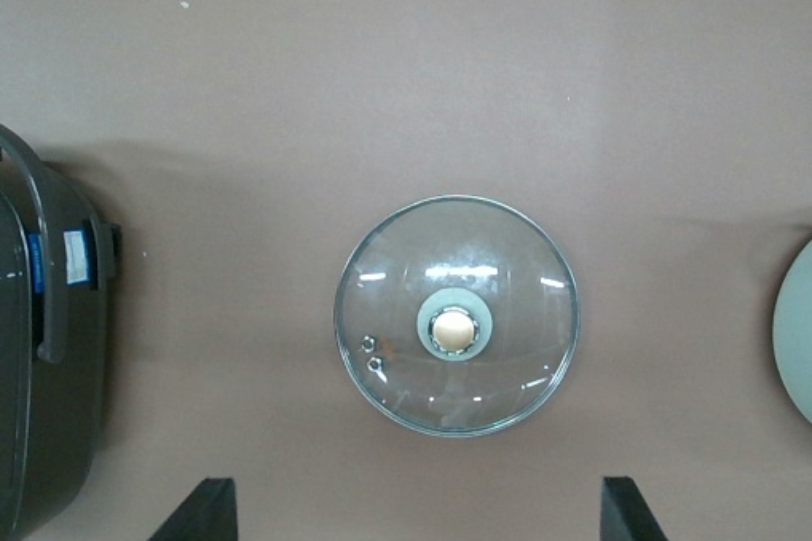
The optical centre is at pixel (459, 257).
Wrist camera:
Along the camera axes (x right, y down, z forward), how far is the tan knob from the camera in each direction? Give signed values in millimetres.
(-7, 65, 557)
